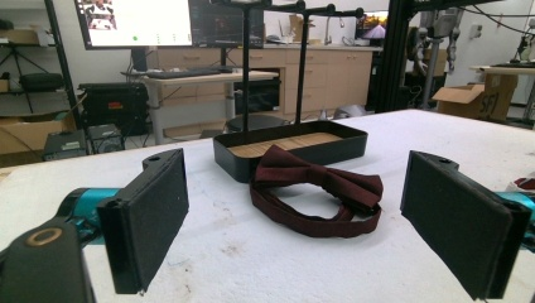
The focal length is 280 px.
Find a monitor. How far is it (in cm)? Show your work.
Position in the image: (126, 24)
Opposite edges: (80, 24), (189, 24)
Apparent size = 189 - 80 = 109 px
True size: about 58.0 cm
Depth = focal length * true size / apparent size = 280 * 58.0 / 109 = 149.0 cm
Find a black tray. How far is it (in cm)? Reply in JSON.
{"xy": [327, 152], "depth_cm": 34.0}
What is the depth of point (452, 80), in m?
3.649
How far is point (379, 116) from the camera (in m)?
0.609
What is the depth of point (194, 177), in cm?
31.3
